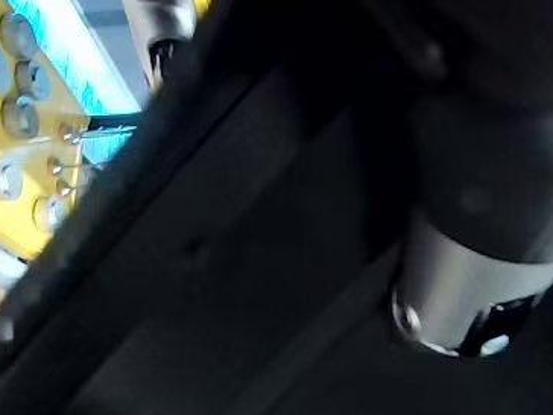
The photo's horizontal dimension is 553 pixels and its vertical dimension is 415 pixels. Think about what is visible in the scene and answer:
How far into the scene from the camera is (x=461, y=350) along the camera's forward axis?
3.47 inches

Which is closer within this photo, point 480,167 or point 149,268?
point 480,167

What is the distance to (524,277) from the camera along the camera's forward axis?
0.245 feet

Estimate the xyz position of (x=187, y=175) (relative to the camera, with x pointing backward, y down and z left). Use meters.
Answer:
(-0.083, -0.006, 0.016)

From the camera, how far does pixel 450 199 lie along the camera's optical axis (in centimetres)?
7.0

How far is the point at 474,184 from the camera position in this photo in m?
0.068

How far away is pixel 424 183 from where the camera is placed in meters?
0.070

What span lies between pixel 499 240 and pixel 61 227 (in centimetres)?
7.9

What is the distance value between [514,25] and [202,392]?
0.121 meters

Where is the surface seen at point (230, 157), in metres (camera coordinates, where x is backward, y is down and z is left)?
(-0.086, -0.009, 0.008)

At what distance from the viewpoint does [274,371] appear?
0.138m

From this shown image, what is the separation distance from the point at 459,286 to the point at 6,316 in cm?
8.4

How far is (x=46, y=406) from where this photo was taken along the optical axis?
0.353ft

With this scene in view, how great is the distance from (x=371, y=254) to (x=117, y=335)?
60 mm

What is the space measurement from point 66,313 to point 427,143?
72 millimetres

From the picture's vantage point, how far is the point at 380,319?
0.375ft

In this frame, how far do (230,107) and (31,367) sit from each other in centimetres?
6.4

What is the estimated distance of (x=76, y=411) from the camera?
119 mm

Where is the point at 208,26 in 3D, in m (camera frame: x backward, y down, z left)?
(-0.082, -0.032, 0.012)

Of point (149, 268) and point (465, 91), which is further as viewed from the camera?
point (149, 268)
